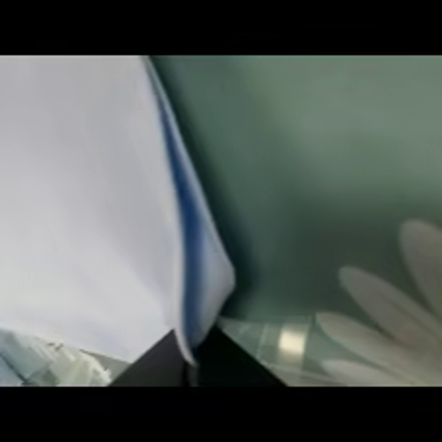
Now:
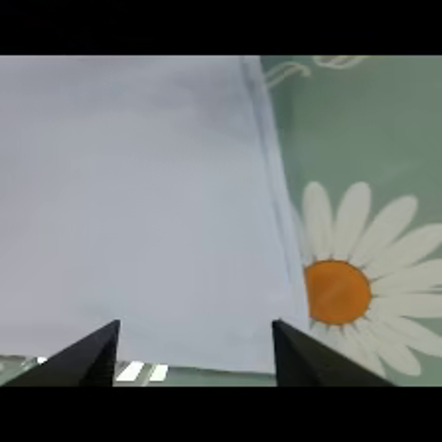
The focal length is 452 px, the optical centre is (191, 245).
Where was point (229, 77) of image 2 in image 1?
out of view
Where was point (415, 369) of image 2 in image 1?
out of view
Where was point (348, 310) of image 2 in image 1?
out of view
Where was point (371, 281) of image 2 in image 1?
out of view
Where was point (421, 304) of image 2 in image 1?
out of view
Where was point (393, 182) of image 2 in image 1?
out of view
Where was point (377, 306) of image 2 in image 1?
out of view
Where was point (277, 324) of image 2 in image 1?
on the gripper
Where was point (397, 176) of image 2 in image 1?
out of view
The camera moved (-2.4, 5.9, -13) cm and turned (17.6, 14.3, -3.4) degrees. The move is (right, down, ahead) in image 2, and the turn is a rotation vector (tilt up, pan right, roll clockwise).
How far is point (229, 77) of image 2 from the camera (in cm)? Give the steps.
In image 1: out of view, so can't triangulate
Depth by eye: about 22.7 cm
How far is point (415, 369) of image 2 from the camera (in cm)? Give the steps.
In image 1: out of view, so can't triangulate
Depth by eye: about 24.1 cm
